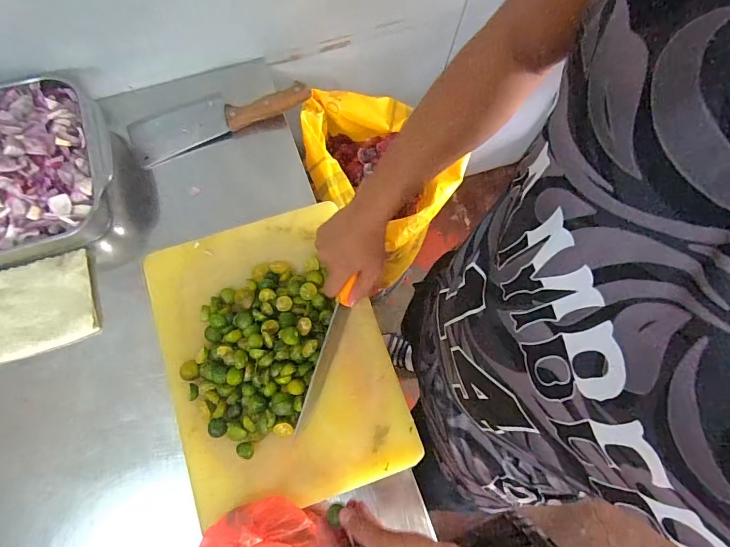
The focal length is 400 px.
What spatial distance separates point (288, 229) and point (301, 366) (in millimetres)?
207

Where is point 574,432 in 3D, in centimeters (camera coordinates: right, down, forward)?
(12.1, 9.2, 23.3)

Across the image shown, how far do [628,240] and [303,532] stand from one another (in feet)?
1.588

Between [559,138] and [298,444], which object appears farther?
[298,444]

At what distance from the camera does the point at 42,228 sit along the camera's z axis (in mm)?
547

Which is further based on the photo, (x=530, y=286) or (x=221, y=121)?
(x=221, y=121)

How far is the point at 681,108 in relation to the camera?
0.532 feet

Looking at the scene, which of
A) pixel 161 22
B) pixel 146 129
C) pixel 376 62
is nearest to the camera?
pixel 161 22

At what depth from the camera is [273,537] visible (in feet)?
1.533

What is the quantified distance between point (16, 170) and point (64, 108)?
5.04 inches

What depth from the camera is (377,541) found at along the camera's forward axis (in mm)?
394

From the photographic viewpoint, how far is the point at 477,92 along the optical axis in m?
0.421

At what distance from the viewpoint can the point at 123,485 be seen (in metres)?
0.535

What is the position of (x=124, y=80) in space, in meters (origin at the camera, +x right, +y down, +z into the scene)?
(-0.403, -0.322, 0.677)

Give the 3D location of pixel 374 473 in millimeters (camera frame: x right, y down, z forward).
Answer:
(12, 264, 526)

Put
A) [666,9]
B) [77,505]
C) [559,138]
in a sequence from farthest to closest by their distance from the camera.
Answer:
[77,505] → [559,138] → [666,9]

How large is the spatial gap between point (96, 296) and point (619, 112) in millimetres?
661

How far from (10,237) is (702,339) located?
72.0cm

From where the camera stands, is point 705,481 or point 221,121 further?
point 221,121

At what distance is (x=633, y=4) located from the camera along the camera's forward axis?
0.582ft

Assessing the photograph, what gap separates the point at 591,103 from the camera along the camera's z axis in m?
0.196

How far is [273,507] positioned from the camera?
0.490 m

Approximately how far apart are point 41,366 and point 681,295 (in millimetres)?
741
